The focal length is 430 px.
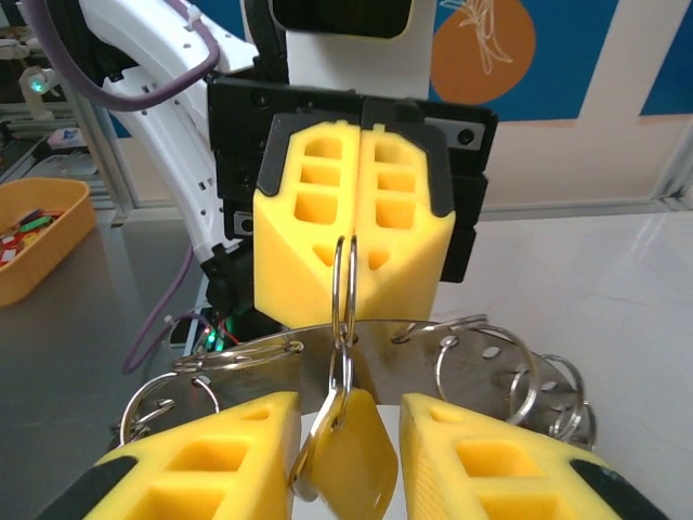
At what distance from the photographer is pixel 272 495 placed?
0.215 feet

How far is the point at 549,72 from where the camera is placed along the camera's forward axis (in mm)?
664

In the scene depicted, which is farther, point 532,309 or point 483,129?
point 532,309

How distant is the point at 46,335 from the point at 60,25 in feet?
1.249

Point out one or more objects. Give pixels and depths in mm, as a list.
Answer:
- yellow-tagged key (363, 460): 97 mm

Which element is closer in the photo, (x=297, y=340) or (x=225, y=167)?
(x=297, y=340)

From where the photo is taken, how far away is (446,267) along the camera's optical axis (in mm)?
164

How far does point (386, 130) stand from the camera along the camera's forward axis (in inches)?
4.94

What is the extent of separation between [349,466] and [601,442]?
451mm

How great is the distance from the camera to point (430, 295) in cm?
10.7

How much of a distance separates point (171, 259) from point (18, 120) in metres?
0.722

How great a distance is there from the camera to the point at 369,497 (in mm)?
101

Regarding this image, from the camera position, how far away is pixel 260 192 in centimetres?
10.3

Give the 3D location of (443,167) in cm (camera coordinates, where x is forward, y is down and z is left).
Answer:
(11.6, -2.5, -2.7)

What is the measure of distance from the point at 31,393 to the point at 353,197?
1.780 ft

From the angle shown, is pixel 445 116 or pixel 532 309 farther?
pixel 532 309

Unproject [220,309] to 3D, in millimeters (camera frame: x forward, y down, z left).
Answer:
(441, 51, 129)

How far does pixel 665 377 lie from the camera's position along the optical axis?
487mm
